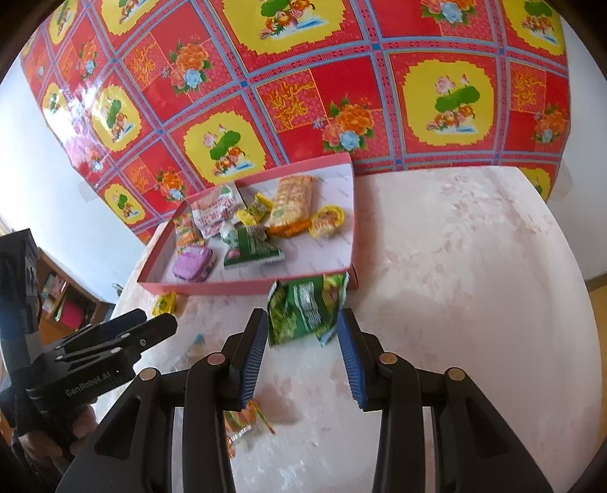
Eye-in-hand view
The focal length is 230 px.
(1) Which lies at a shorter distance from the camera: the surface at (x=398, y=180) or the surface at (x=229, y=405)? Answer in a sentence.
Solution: The surface at (x=398, y=180) and the surface at (x=229, y=405) differ in depth, and the closer of them is the surface at (x=229, y=405).
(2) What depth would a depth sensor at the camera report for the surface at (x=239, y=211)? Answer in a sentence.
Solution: The range from the camera to the surface at (x=239, y=211) is 27 centimeters.
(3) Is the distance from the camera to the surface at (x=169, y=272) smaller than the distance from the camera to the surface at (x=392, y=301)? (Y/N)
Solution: N
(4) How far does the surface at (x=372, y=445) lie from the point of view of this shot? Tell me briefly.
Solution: The surface at (x=372, y=445) sits 10 centimeters from the camera.
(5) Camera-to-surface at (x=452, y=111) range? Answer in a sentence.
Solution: In this image, the depth of the surface at (x=452, y=111) is roughly 18 centimeters.
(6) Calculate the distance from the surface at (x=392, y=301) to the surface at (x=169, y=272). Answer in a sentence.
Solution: Measured point to point, the surface at (x=392, y=301) and the surface at (x=169, y=272) are 28 centimeters apart.
